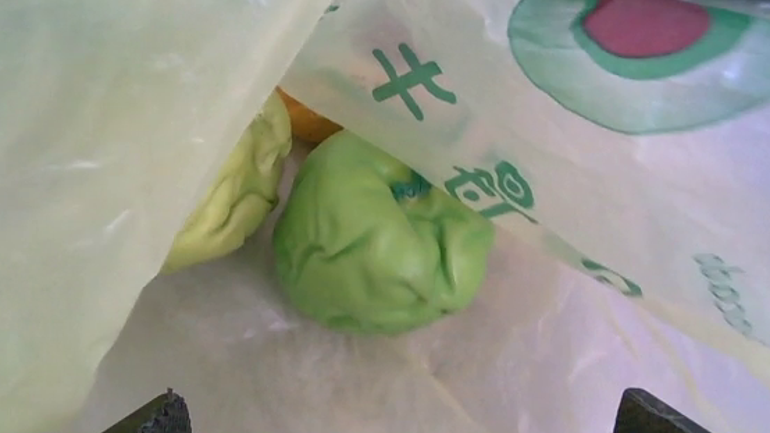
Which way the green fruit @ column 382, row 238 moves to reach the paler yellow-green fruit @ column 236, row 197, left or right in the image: left.
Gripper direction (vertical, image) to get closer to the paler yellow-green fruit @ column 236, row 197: up.
